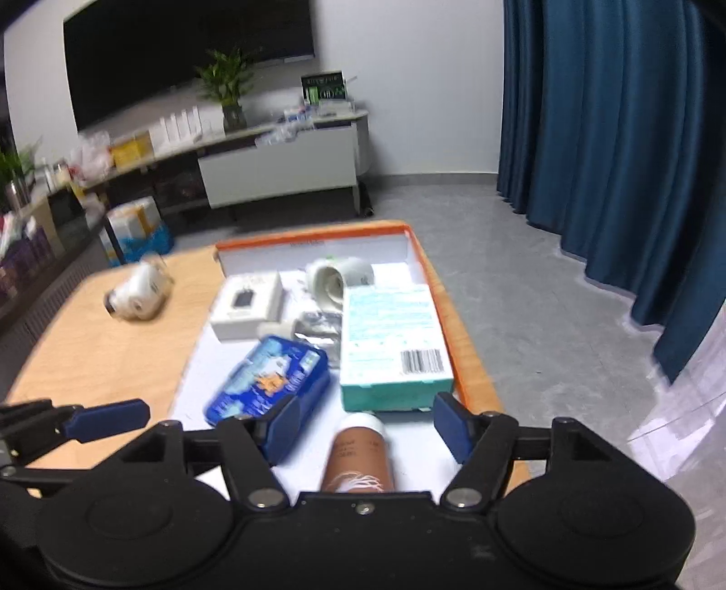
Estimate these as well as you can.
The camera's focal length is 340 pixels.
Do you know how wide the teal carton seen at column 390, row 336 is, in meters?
That'd be about 0.070 m.
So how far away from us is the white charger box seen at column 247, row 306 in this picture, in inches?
That's 12.0 in.
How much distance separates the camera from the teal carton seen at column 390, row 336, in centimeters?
Maybe 22.8 cm.
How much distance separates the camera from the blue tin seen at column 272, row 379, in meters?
The depth is 0.229 m.
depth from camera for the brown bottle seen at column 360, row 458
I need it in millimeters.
It's 166 mm away.
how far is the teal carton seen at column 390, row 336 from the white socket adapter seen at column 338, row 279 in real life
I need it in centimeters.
Approximately 9.8 cm.
